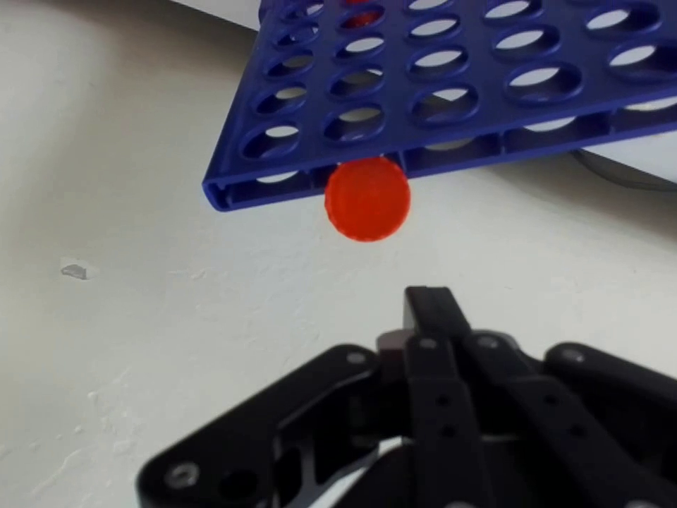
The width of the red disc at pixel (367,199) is 31 mm.
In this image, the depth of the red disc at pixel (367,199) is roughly 188 mm.
